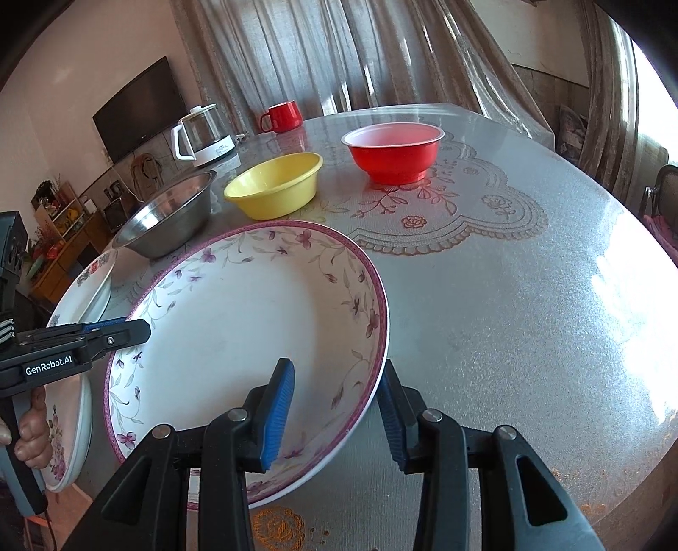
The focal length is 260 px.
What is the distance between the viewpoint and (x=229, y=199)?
0.24 metres

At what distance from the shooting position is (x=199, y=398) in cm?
13.7

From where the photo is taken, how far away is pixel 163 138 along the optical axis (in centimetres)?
156.7

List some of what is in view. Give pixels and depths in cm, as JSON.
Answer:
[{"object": "round table", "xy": [530, 297], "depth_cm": 13.8}]

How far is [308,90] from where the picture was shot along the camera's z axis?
1.37m

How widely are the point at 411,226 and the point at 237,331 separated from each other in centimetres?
16.0

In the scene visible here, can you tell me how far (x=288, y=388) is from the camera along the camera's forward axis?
0.334 ft

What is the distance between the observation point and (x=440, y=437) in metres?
0.06

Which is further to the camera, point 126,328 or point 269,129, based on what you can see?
point 269,129

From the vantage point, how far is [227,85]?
1.28 meters

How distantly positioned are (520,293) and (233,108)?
2073mm

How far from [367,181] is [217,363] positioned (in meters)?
0.25

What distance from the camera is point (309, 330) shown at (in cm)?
15.4

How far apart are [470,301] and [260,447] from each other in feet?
0.47

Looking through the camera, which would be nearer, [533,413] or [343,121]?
[533,413]

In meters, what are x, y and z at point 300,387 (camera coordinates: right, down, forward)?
(-0.017, 0.048, 0.131)

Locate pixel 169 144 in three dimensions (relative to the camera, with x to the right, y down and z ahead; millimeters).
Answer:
(-1398, -1294, 1624)

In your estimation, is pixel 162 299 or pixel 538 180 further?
pixel 538 180
